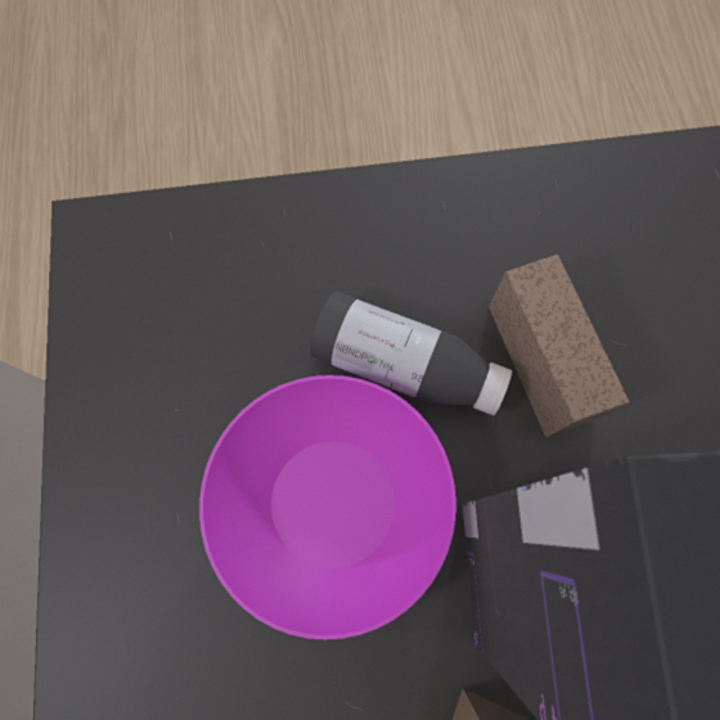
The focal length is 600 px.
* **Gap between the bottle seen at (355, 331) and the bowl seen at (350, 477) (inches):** 0.6
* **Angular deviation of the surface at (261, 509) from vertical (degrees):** 45
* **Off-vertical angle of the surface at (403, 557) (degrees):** 41
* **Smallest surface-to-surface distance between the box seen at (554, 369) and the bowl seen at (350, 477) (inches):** 2.8
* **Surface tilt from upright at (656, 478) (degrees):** 90
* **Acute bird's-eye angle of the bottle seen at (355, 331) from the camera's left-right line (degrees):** 22
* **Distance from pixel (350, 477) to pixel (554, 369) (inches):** 5.5
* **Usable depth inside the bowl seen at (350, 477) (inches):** 1.7
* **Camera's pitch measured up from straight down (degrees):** 16
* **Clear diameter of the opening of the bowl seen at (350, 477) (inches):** 5.5
